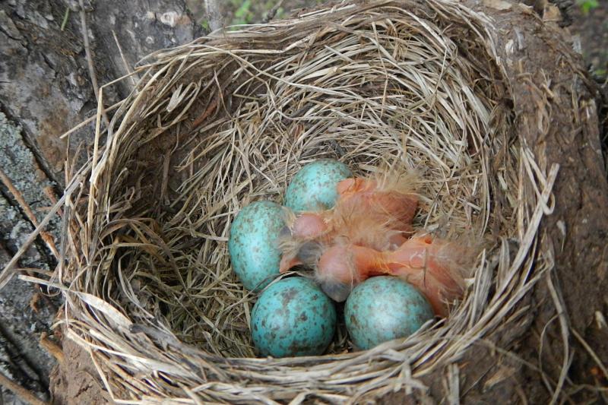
Work out how far the newly hatched chick @ (399, 262) is from the camera's viewpoint. (in millimetres) Reply in plain English.
About 210 mm.
How long would the speckled turquoise egg @ (256, 243) be if I held it up to a ruler, in millimetres? Reply in plain English.
It comes to about 29 mm.
The length of the newly hatched chick @ (399, 262) is what, in millimetres? Reply in plain English.
I make the newly hatched chick @ (399, 262) about 46 mm.
For the egg shell @ (384, 311) and the speckled turquoise egg @ (256, 243), whose distance to the camera is larger? Reply in plain English.
The speckled turquoise egg is further.
How wide is the egg shell @ (384, 311) from the gripper's point of view, in millimetres? Reply in plain English.
I'd say 19 mm.
